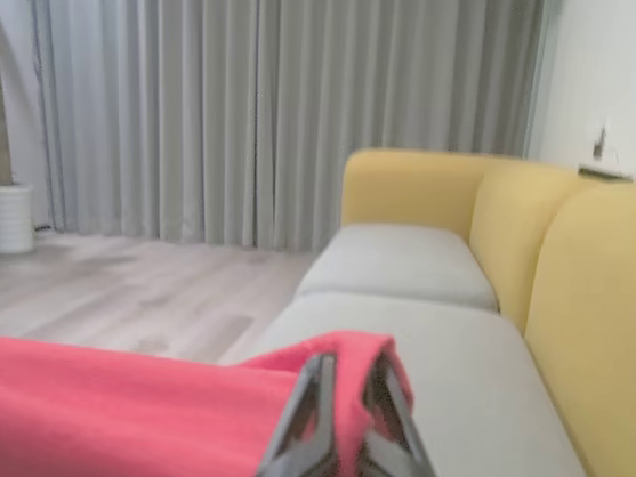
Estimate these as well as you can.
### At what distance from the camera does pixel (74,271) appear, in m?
2.836 meters

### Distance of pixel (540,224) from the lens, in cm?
136.3 centimeters

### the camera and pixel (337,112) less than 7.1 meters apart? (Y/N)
Y

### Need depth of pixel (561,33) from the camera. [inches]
107.5 inches

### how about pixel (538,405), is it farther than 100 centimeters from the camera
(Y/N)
N

